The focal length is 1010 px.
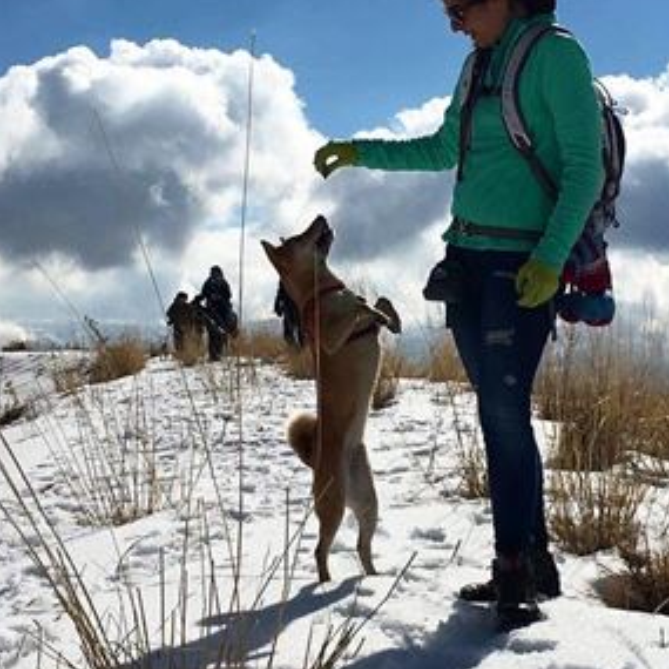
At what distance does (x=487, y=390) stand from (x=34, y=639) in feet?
4.95

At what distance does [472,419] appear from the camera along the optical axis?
6735mm

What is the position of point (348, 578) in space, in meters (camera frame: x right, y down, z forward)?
(0.05, 0.83, 3.51)

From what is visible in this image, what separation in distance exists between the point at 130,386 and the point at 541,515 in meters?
7.97

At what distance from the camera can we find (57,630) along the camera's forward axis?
3.16 m

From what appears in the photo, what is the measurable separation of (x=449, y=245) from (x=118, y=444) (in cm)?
449

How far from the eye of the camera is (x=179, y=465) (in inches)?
234

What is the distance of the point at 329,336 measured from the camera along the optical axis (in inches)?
133

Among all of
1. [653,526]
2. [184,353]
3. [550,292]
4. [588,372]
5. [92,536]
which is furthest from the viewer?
[184,353]

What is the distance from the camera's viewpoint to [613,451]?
16.4ft

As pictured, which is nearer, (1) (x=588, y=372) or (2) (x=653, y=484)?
(2) (x=653, y=484)

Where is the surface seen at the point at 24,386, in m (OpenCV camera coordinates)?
(-3.83, 0.63, 12.91)

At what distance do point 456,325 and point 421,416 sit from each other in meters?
4.34

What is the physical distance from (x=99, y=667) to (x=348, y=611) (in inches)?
36.2

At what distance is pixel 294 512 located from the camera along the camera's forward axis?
15.2 feet

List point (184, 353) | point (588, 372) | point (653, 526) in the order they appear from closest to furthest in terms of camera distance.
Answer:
1. point (653, 526)
2. point (588, 372)
3. point (184, 353)

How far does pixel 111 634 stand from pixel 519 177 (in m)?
1.81

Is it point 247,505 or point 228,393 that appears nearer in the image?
point 247,505

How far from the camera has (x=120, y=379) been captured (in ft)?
36.8

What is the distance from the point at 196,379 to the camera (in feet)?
35.1

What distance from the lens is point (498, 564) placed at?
2.80m

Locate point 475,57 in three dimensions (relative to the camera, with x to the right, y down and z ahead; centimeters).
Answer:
(41, -81, 289)
